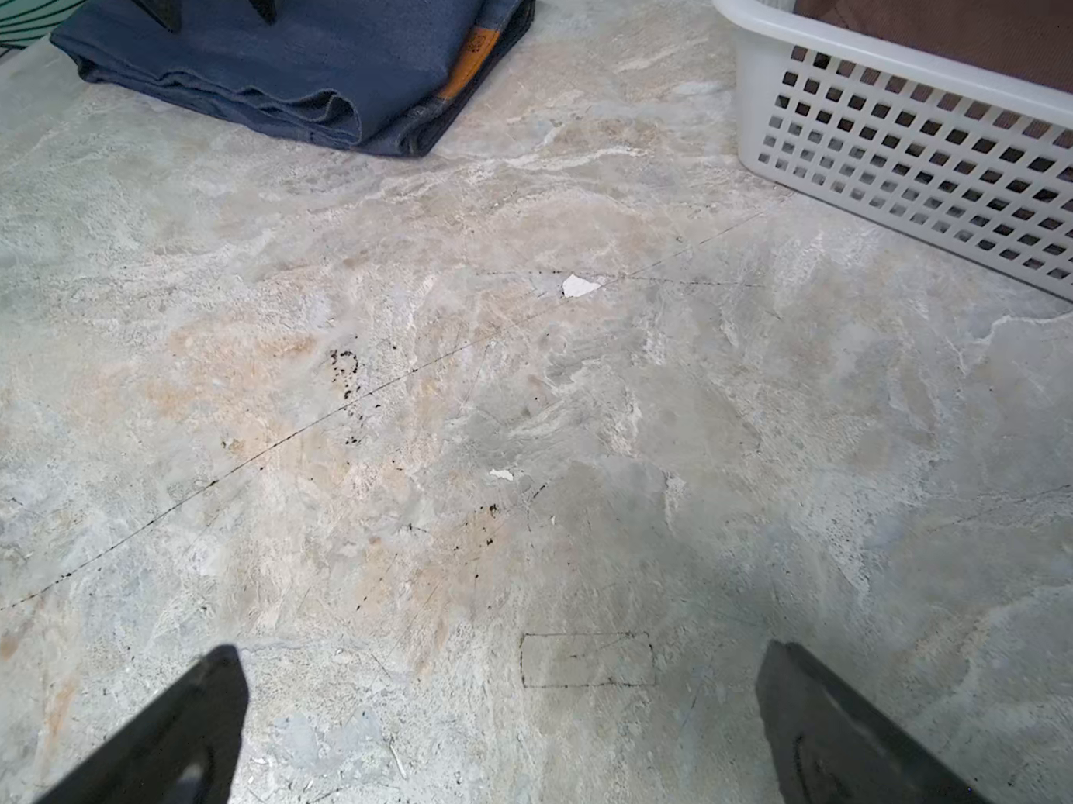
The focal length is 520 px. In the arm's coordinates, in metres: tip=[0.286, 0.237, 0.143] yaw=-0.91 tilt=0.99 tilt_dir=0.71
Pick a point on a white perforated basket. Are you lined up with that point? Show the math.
White perforated basket: at (1072, 192)
Spot straight below the gripper: (516, 691)
Gap right in the picture ≈ 0.235 m
Gap up in the picture ≈ 0.169 m
Picture right, in the arm's axes = (cos(yaw), sin(yaw)) = (cos(-0.91), sin(-0.91)) = (0.614, -0.790)
Picture up, in the arm's axes = (-sin(yaw), cos(yaw)) = (0.790, 0.614)
Move = gap right * picture right + gap up * picture up = 0.235 * (0.614, -0.790) + 0.169 * (0.790, 0.614) = (0.278, -0.082) m
New position = tip + move = (0.286, 0.237) + (0.278, -0.082) = (0.564, 0.155) m
Length of the move = sqrt(0.278^2 + (-0.082)^2) = 0.290 m
Lined up (within 0.02 m)? 0.290 >= 0.02, so no
